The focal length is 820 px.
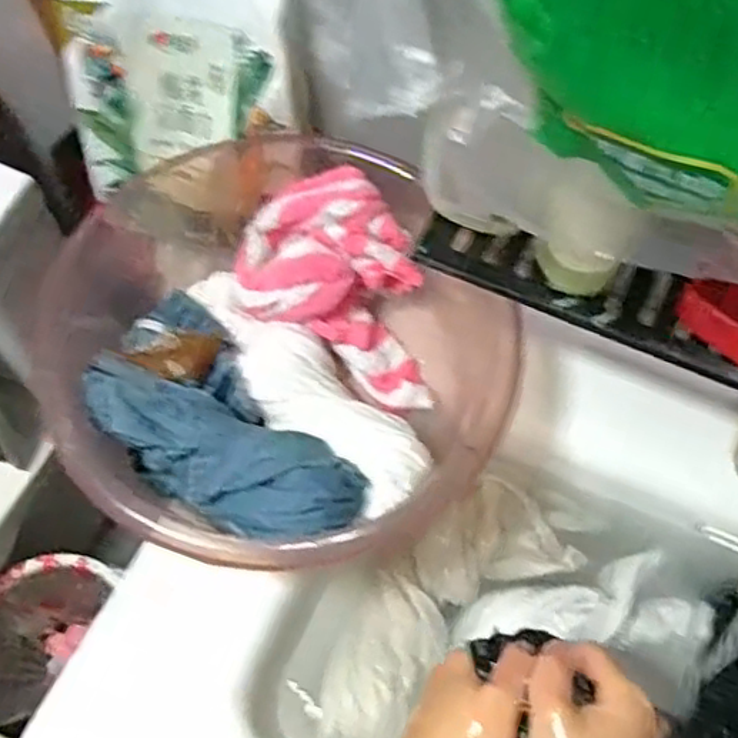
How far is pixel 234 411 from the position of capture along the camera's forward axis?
0.624 metres

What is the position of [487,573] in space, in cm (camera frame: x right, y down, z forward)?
(9.9, 17.0, 68.7)

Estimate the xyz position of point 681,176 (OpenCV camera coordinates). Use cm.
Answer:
(12.2, -7.5, 32.3)

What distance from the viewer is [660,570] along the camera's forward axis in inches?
26.69

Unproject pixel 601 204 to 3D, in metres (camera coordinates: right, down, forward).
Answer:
(0.148, -0.105, 0.526)

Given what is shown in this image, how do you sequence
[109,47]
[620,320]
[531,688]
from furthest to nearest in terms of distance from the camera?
[109,47] → [620,320] → [531,688]

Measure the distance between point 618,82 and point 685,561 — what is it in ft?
1.567

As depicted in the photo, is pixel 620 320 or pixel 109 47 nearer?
pixel 620 320

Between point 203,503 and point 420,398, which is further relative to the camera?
point 420,398

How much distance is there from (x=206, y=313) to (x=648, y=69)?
444 millimetres

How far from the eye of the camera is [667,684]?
630mm

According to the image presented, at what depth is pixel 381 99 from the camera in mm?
391

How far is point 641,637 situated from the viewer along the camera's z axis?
648mm

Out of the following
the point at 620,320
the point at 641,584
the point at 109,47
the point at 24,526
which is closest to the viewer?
the point at 620,320

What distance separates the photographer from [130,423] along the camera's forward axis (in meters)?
0.589

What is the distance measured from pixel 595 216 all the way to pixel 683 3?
0.258 meters

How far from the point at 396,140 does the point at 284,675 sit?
0.453 metres

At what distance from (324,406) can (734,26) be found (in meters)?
0.407

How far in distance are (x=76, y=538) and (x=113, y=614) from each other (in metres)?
0.626

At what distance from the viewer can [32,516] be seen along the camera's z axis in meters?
1.142

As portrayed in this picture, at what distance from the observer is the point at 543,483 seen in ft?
2.293

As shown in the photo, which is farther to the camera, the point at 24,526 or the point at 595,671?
the point at 24,526

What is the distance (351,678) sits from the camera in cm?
63.2
